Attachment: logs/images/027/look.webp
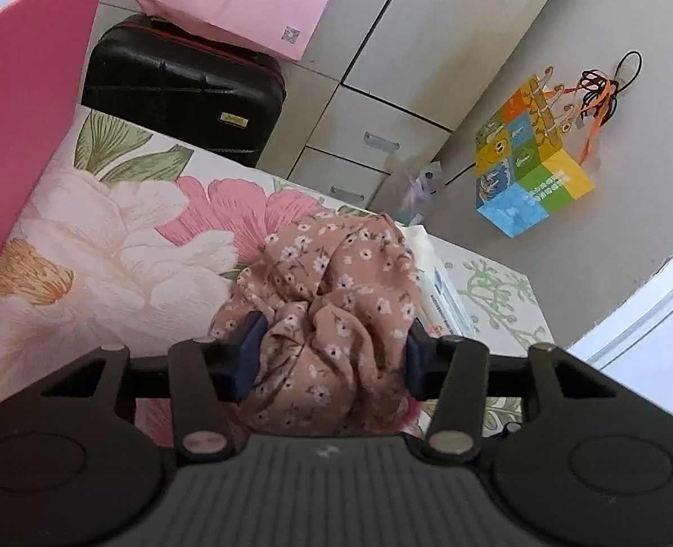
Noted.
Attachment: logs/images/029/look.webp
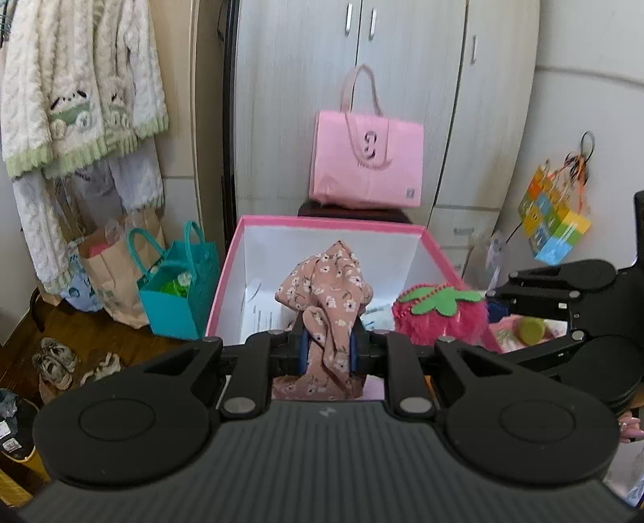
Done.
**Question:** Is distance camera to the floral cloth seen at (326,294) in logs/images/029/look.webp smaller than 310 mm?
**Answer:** yes

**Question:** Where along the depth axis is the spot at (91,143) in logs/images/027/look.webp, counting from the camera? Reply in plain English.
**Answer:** The camera is 207 mm from the spot at (91,143) in logs/images/027/look.webp.

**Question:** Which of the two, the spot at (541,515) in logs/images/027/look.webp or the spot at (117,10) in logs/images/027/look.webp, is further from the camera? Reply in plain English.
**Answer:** My answer is the spot at (117,10) in logs/images/027/look.webp.

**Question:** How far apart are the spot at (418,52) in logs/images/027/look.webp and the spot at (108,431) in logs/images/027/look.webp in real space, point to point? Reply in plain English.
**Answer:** My estimate is 962 mm.

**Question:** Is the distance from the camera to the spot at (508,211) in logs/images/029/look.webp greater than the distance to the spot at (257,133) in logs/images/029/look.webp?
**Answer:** yes

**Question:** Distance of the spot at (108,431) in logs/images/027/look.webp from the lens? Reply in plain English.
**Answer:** Its depth is about 62 mm.

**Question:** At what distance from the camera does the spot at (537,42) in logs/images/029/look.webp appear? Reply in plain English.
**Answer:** Estimated at 711 mm.

